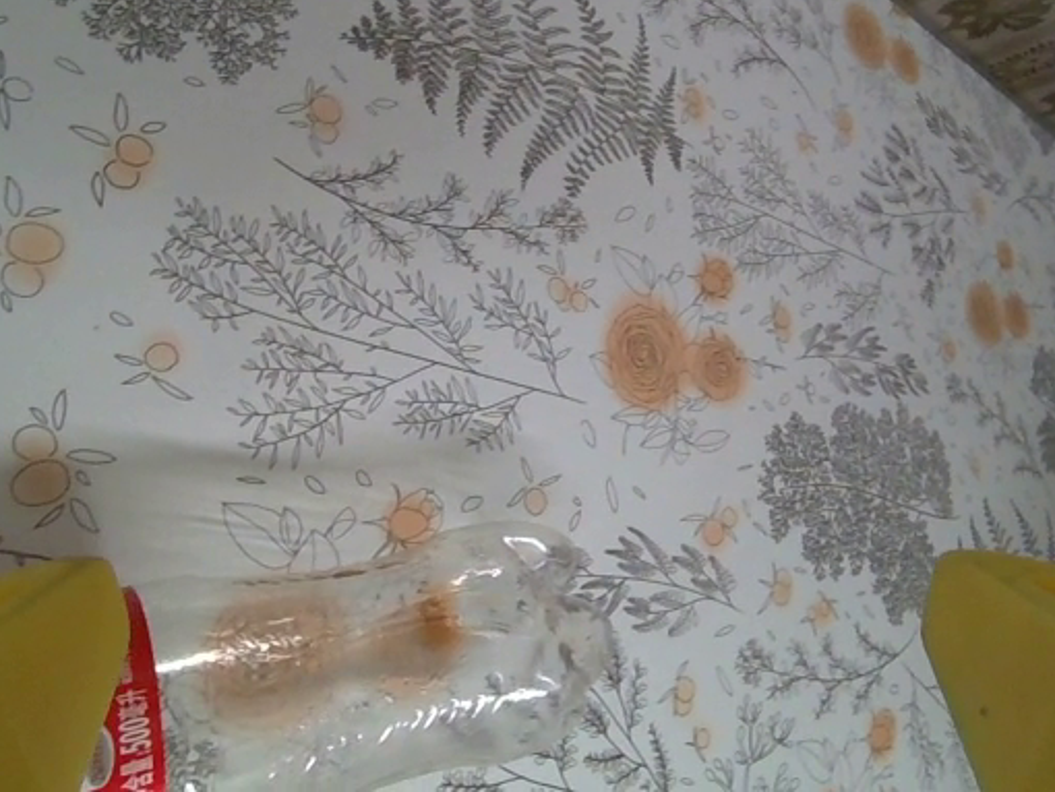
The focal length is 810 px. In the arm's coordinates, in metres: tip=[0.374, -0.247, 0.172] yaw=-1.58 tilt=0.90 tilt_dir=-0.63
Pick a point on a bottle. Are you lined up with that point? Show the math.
Bottle: pixel (443, 656)
Spot straight below the gripper: (184, 539)
Gap right in the picture ≈ 0.081 m
Gap up in the picture ≈ -0.039 m
Picture right, in the arm's axes = (cos(yaw), sin(yaw)) = (cos(-1.58), sin(-1.58)) = (-0.009, -1.000)
Picture up, in the arm's axes = (-sin(yaw), cos(yaw)) = (1.000, -0.009)
Move = gap right × picture right + gap up × picture up = 0.081 × (-0.009, -1.000) + (-0.039) × (1.000, -0.009) = (-0.040, -0.081) m
Target = tip + move = (0.374, -0.247) + (-0.040, -0.081) = (0.334, -0.328) m
Distance to move = √((-0.040)² + (-0.081)²) = 0.090 m
Lined up (within 0.02 m)? 0.090 ≥ 0.02, so no
